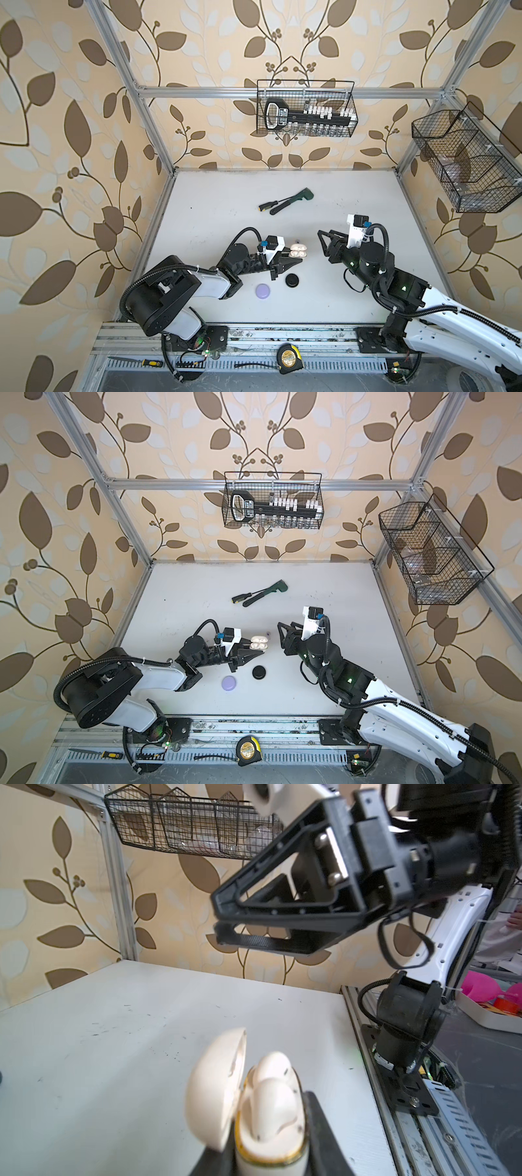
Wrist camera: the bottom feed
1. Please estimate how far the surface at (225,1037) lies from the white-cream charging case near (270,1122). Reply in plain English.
36 millimetres or so.
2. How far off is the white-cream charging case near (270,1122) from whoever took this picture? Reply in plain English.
Roughly 62 millimetres from the viewpoint.
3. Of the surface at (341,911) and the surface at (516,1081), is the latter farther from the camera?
yep
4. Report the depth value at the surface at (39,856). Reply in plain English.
The surface at (39,856) sits about 512 millimetres away.
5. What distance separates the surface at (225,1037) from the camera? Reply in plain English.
I'd say 89 millimetres.
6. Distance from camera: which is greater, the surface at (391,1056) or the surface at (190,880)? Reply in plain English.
The surface at (190,880) is farther.
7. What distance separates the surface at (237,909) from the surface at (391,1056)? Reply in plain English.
It comes to 355 millimetres.
